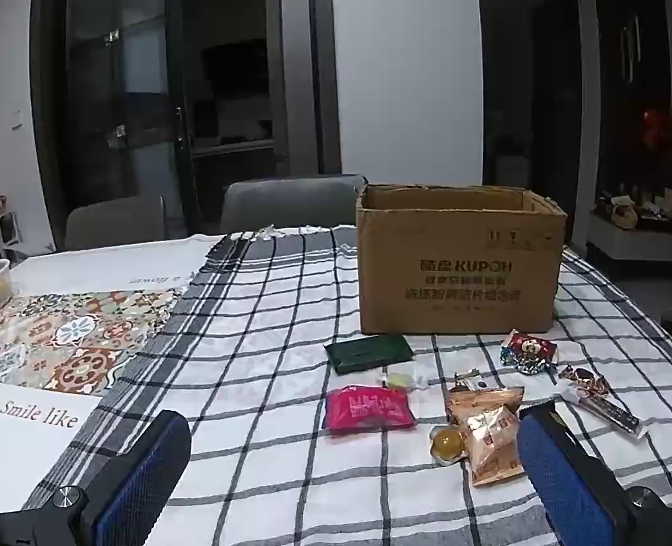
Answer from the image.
Q: Can you tell how much farther the camera is from the spot at <326, 226> than from the spot at <227, 536> (metres)? No need to be exact. Use a full sentence.
A: Seen from the camera, the spot at <326, 226> lies further off than the spot at <227, 536> by about 0.7 m.
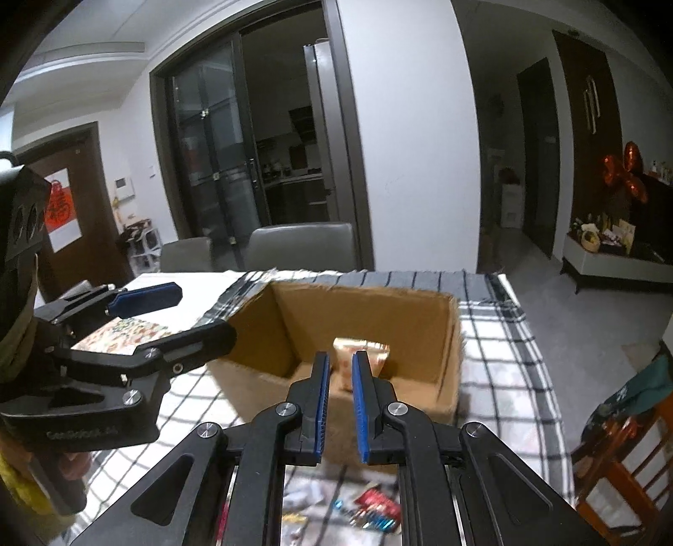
Q: Can you tell how much farther the camera is from the spot at <510, 150> than from the spot at <220, 111> (metres)? No need to be exact. Use a full sentence.
A: Seen from the camera, the spot at <510, 150> lies further off than the spot at <220, 111> by about 1.2 m.
